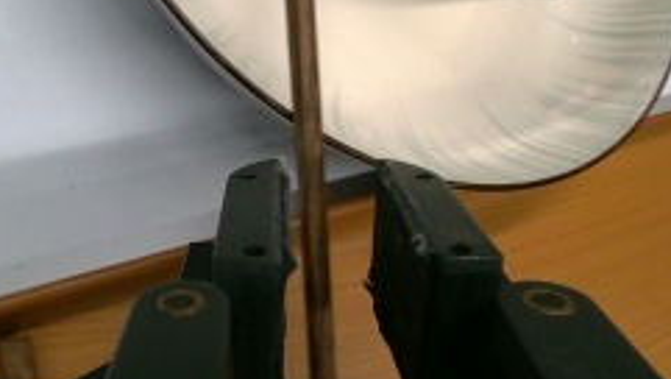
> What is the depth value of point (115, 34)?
13.1 centimeters
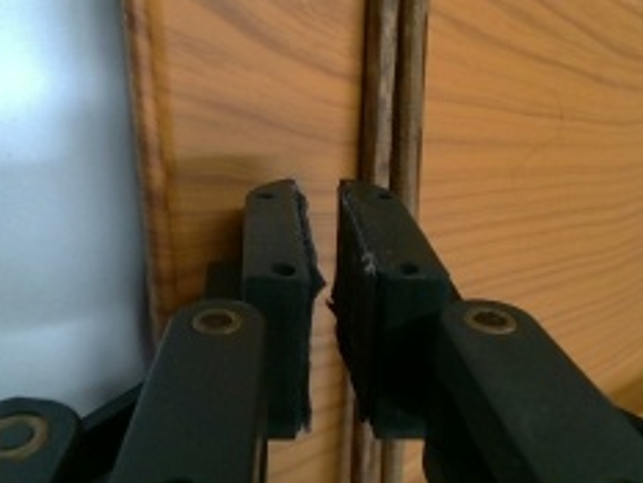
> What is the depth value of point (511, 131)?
15.1 centimeters
